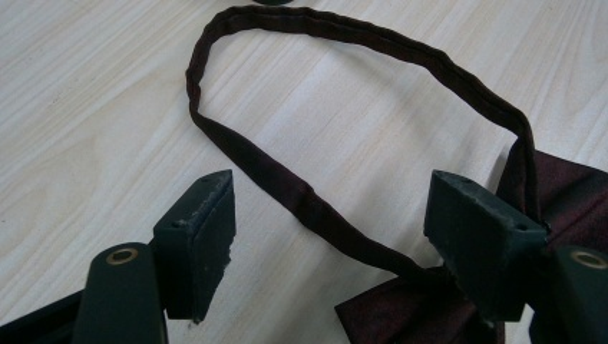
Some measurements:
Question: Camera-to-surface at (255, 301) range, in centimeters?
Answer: 12.4

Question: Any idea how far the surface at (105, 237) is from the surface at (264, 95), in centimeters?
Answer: 9.7

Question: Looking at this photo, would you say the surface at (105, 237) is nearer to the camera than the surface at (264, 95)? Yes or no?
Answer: yes

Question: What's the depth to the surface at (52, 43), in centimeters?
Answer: 17.1

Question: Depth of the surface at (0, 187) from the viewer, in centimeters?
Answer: 14.2

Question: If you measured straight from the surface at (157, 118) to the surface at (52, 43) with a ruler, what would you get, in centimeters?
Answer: 8.2

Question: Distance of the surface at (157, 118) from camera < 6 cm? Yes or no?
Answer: no

